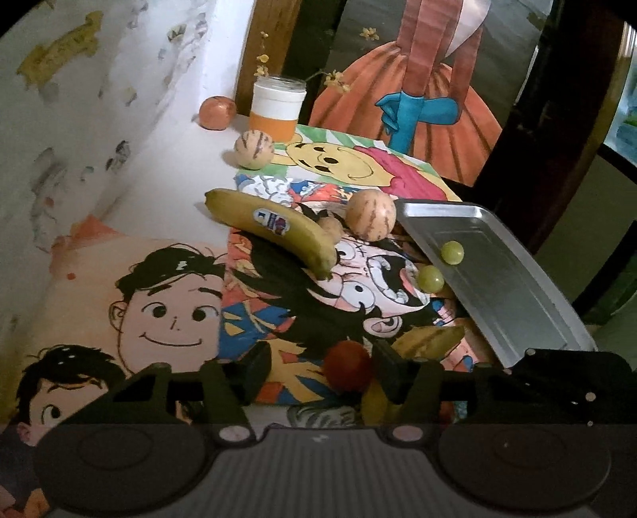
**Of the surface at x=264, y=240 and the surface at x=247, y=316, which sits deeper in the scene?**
The surface at x=264, y=240 is the farther one.

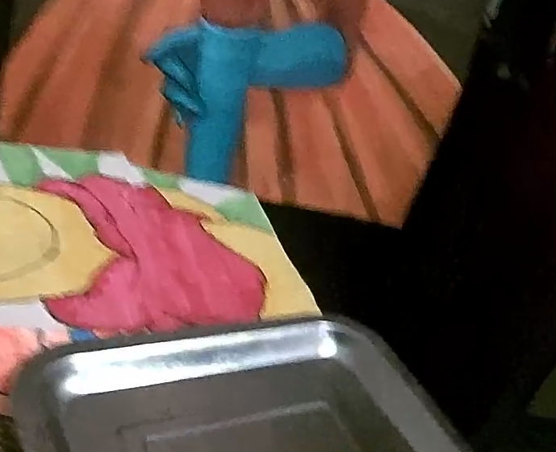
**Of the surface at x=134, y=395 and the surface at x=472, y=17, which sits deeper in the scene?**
The surface at x=472, y=17 is the farther one.

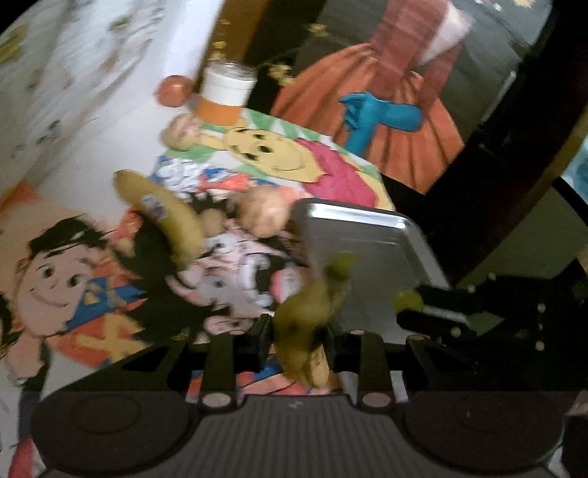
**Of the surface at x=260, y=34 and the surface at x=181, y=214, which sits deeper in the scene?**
The surface at x=260, y=34 is the farther one.

